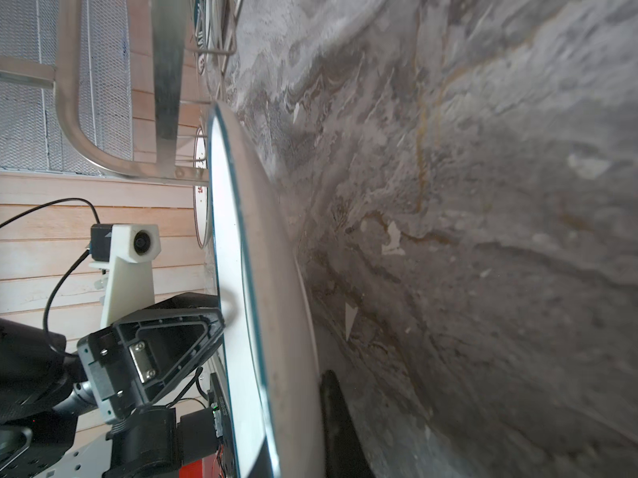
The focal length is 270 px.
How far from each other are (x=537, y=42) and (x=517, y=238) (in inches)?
1.80

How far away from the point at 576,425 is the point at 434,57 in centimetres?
10.4

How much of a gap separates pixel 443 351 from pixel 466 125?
7.0cm

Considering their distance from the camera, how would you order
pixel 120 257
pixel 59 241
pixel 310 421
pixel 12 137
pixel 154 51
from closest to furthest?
pixel 310 421 → pixel 154 51 → pixel 120 257 → pixel 12 137 → pixel 59 241

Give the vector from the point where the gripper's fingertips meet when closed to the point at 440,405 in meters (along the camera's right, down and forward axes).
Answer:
(0.045, 0.005, 0.001)

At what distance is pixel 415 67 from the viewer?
0.099 m

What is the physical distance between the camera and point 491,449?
82 millimetres

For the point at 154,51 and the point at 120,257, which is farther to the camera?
the point at 120,257

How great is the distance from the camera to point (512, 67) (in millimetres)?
72

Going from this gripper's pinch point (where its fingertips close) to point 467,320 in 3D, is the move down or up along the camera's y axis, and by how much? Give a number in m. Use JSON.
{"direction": "up", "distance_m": 0.025}

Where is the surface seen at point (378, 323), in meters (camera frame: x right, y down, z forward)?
(0.026, 0.035, 0.122)

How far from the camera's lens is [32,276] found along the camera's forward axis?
20.94 inches

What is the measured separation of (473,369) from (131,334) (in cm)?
21.0

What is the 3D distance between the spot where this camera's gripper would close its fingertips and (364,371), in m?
0.045

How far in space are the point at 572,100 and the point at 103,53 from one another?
662mm

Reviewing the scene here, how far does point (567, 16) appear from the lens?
0.205ft

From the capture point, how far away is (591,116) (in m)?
0.060

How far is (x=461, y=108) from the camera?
8.5 cm

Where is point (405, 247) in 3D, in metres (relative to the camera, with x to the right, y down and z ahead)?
(0.034, 0.003, 0.106)

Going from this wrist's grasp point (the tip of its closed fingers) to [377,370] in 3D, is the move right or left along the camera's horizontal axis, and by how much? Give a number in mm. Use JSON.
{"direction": "right", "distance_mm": 29}

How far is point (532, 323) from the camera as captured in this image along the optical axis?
0.235 feet

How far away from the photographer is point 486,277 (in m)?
0.081

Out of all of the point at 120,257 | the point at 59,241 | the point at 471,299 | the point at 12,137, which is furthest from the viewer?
the point at 59,241

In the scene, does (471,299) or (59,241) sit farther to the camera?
(59,241)

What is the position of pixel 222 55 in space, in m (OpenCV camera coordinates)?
(-0.138, -0.244, 0.374)

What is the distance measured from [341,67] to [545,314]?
0.130 m

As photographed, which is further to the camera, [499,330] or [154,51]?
[154,51]
